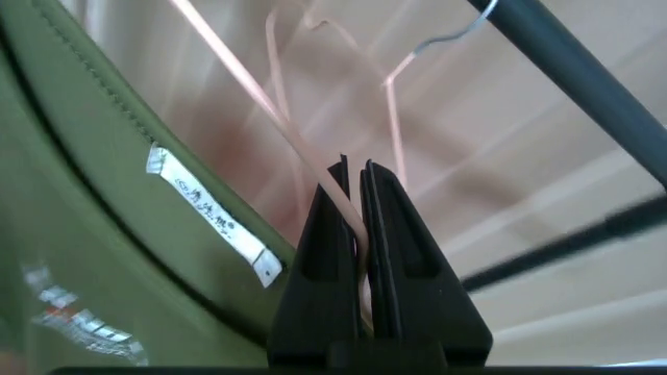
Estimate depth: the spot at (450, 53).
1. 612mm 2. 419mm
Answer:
2.
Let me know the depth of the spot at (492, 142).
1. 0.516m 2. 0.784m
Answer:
1.
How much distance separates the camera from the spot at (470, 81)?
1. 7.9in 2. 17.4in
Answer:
2.
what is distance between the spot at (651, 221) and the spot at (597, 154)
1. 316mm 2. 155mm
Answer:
1.
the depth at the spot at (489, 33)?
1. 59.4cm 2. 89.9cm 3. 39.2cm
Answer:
3.
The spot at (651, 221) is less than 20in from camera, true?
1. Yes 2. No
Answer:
1.
